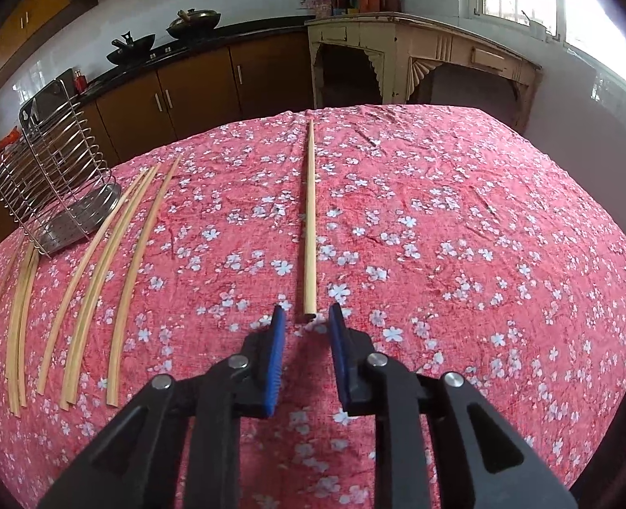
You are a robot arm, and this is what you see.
How far back from the lens is pixel (128, 282)? Use cm. Answer in JSON.
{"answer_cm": 14.2}
What's the distance to pixel (143, 202) from the camera position? Use cm. Answer in JSON.
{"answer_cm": 20.9}
For this image, is pixel (250, 259) less than 9.6 centimeters away from the camera? Answer in JSON.
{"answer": false}
What is the distance between pixel (178, 124) and pixel (143, 202), measured point to point? Use cm. Answer in JSON.
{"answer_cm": 119.0}
What's the z-distance of pixel (174, 352) from the camera? Use cm. Answer in JSON.
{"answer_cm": 11.7}
Depth of pixel (178, 124) from the viewer? Use cm. Answer in JSON.
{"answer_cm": 106.8}
From the camera, how far is pixel (209, 287)? Use cm. Answer in JSON.
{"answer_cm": 14.4}
